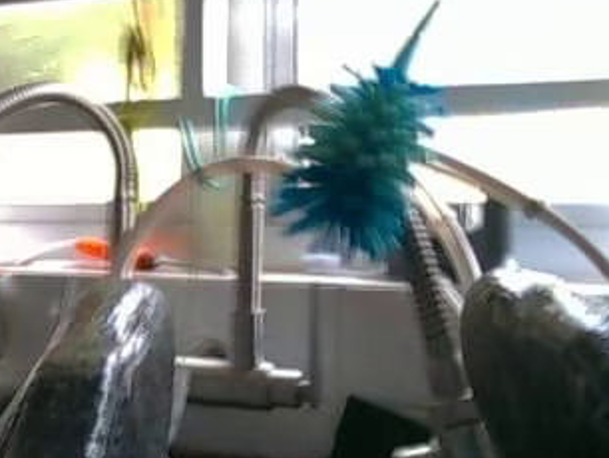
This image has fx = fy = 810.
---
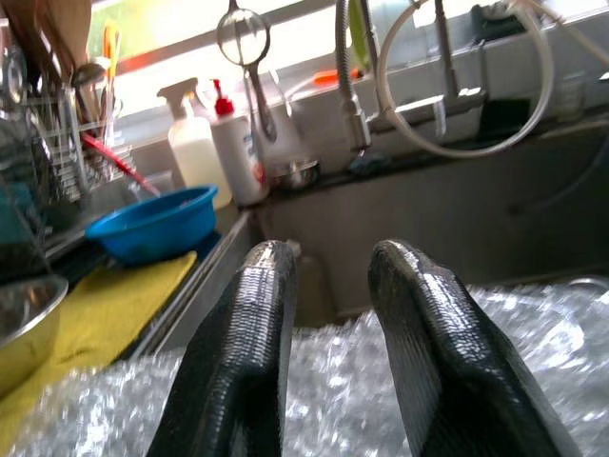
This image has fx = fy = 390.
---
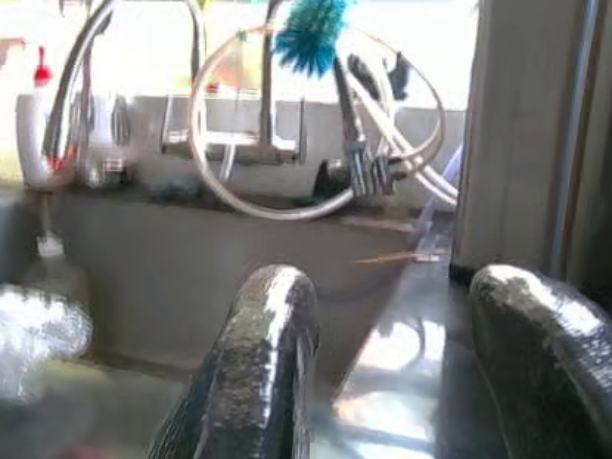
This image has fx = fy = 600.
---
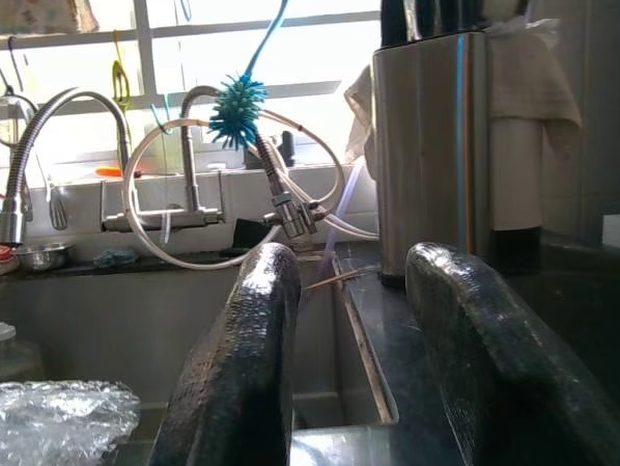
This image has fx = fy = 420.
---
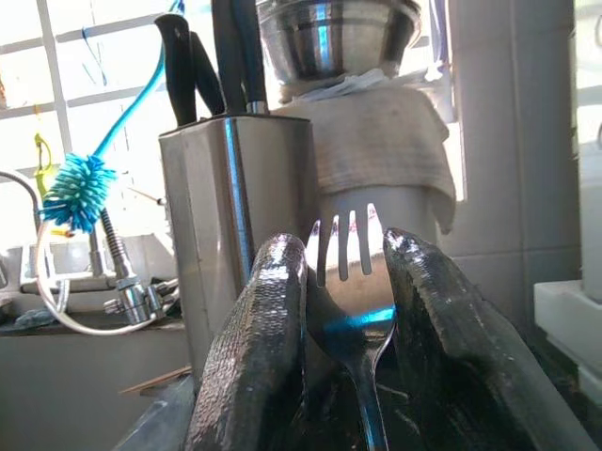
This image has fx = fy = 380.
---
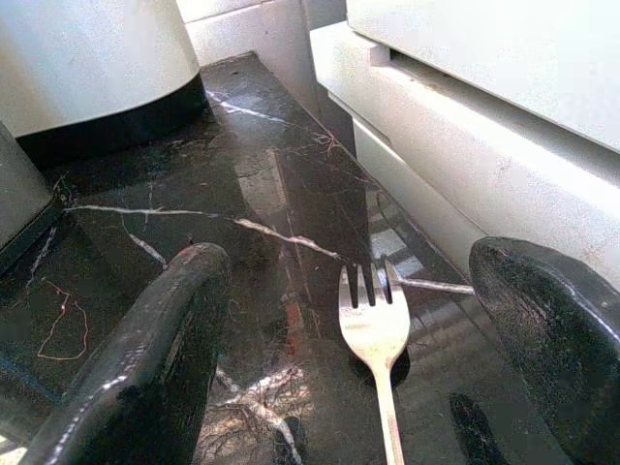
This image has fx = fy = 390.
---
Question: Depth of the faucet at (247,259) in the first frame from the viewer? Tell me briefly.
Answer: About 20.2 in from the camera.

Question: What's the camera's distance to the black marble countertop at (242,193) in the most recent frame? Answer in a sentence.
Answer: Its depth is about 9.3 in.

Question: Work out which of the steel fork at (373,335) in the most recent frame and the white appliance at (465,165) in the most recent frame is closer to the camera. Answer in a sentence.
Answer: The steel fork is nearer.

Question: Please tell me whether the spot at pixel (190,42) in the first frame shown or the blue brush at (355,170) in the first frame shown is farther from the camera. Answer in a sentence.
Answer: The spot at pixel (190,42) in the first frame shown is the farther one.

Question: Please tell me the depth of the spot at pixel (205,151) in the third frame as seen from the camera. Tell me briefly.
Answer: About 29.3 in from the camera.

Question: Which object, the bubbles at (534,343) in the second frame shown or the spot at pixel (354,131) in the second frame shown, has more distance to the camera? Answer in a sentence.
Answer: That would be the spot at pixel (354,131) in the second frame shown.

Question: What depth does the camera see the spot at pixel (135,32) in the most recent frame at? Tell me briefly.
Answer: Looks like 11.3 in.

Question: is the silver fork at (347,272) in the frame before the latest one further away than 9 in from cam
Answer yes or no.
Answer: no

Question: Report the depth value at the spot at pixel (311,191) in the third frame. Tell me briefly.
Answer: 30.1 in or so.

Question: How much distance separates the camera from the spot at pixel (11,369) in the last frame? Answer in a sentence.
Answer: I'd say 6.4 in.

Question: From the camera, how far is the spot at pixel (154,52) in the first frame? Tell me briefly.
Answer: 23.7 in from the camera.

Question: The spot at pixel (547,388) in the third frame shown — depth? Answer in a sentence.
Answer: I'd estimate 2.7 in.

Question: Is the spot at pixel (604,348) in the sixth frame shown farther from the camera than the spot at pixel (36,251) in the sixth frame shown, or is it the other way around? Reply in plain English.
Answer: Looks like the spot at pixel (36,251) in the sixth frame shown.

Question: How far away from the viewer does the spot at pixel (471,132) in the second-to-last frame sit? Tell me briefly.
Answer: Estimated at 20.3 in.

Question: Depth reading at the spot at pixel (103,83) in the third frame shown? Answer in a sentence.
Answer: I'd say 32.7 in.

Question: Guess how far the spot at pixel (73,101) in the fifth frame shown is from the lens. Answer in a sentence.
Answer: That's 24.7 in.

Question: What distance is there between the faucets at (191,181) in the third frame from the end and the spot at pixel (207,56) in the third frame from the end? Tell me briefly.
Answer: Roughly 8.2 in.

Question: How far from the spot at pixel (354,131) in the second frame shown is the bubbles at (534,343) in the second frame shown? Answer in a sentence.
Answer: They're about 11.6 in apart.

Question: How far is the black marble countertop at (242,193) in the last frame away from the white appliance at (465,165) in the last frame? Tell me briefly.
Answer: 5.1 in or so.

